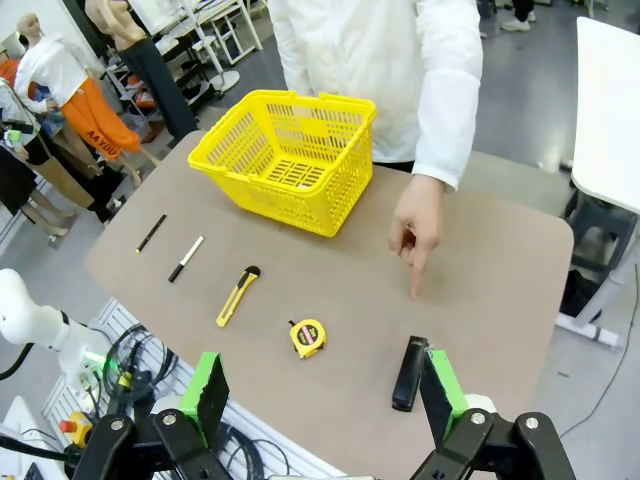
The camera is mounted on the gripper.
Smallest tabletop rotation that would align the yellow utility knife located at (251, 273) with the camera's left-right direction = 59°
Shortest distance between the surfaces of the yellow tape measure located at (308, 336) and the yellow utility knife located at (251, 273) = 13 centimeters
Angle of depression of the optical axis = 52°
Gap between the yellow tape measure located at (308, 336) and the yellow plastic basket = 16 centimeters
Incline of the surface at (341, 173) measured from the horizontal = 75°
